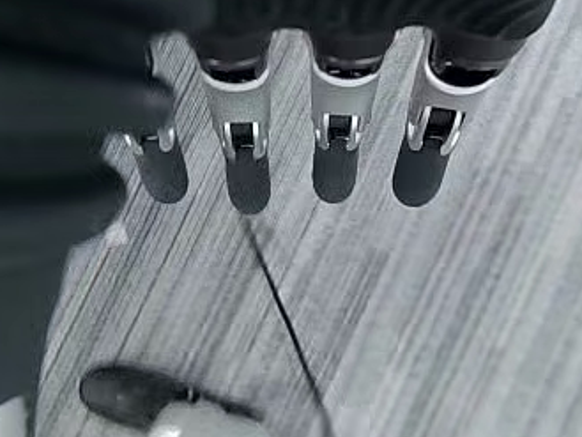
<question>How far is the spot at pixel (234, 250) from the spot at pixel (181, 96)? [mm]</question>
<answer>188 mm</answer>
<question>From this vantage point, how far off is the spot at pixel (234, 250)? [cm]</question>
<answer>62.3 cm</answer>
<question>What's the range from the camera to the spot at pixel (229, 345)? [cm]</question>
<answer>59.7 cm</answer>
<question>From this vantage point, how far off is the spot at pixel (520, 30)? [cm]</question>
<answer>11.7 cm</answer>
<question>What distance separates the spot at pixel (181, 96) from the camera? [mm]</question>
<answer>664 mm</answer>
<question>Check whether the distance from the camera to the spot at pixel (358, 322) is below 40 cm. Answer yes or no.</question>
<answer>no</answer>
